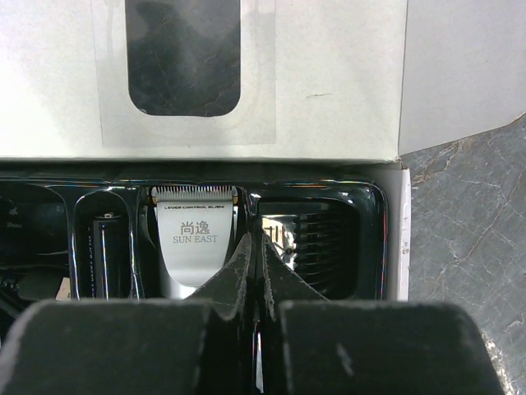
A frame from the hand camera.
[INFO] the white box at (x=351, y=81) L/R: right
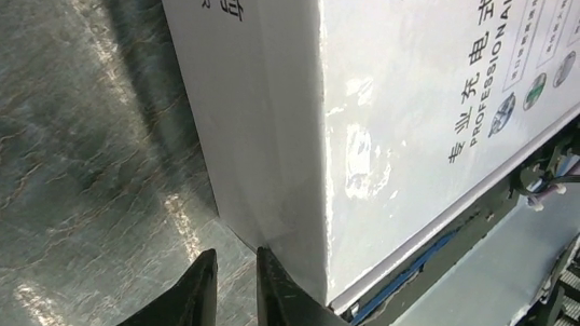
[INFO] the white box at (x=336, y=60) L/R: right
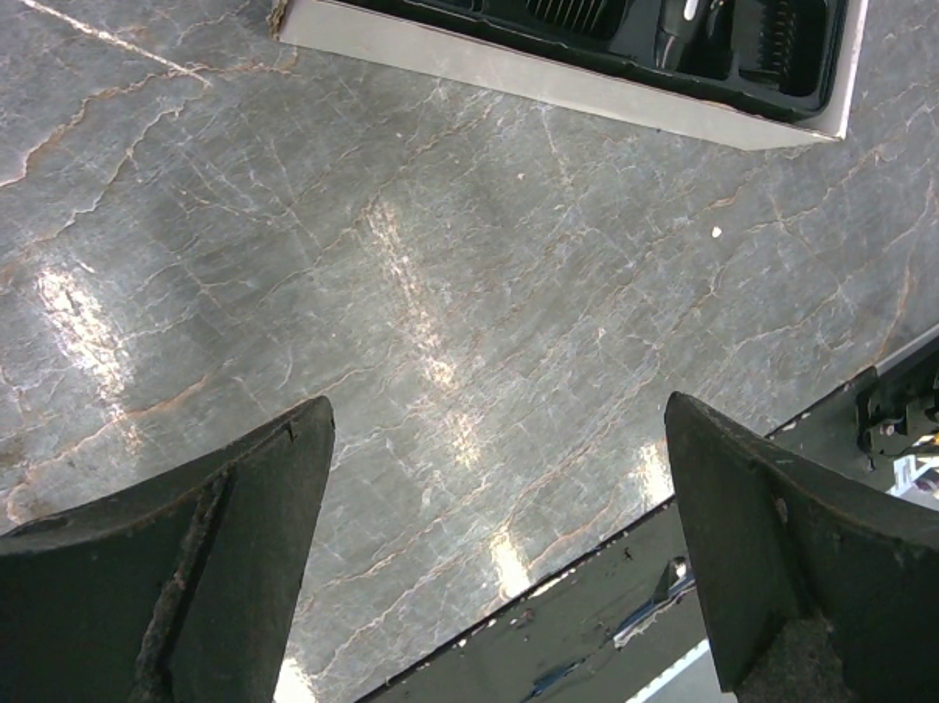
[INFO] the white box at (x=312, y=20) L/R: left
